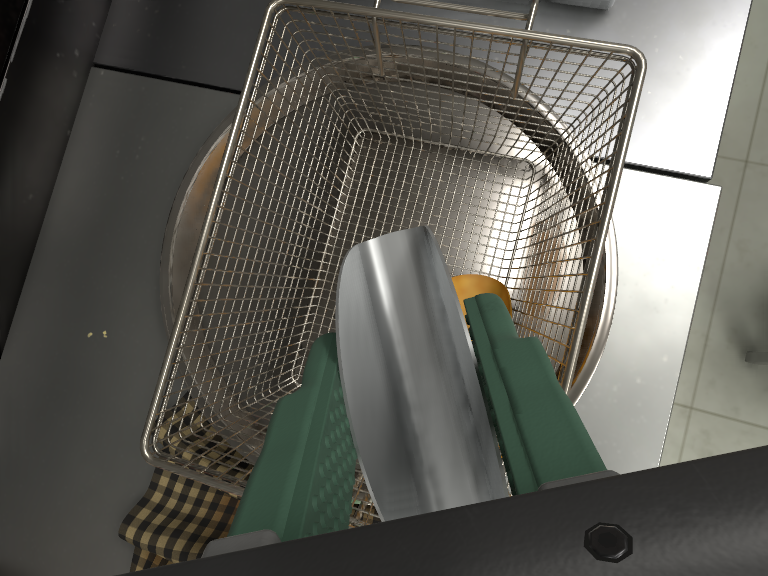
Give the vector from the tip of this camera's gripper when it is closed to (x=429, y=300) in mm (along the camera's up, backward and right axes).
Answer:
(12, -18, 7)

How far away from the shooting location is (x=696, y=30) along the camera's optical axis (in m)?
0.429

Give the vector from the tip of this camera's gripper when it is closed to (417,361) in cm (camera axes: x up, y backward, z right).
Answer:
(-0.8, -1.7, 0.3)

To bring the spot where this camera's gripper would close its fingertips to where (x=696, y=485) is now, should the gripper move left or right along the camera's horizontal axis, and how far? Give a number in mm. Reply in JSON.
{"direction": "right", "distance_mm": 26}

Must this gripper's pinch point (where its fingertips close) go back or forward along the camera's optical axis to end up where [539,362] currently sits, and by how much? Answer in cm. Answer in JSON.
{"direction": "back", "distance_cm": 4.6}

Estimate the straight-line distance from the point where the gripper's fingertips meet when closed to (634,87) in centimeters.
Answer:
23.7

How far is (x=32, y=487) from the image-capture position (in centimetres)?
48.5

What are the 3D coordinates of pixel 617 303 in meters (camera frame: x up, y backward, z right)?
(-0.013, -0.416, 0.190)

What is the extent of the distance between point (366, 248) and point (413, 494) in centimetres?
8.0

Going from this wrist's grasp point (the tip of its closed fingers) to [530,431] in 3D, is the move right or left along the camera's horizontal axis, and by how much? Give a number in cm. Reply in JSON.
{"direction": "right", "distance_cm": 1.7}

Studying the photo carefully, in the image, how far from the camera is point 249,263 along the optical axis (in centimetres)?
47.0

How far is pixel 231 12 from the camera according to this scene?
0.504m

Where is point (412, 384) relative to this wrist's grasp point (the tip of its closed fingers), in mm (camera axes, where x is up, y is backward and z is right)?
(-16, -17, 1)

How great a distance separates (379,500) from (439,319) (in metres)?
0.061

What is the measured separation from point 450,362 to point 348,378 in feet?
0.151

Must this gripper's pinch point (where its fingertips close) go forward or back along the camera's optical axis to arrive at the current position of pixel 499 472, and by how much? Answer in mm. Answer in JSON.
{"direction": "back", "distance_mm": 27}

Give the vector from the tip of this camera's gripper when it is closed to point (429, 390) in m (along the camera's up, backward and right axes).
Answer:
(-0.017, -0.016, 0.007)

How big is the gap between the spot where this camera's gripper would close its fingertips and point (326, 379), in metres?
0.034

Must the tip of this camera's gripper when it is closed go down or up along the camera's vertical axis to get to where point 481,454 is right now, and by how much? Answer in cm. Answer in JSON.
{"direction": "down", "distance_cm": 3.5}

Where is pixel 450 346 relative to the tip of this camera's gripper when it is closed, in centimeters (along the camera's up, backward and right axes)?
(-0.3, -1.3, 1.3)
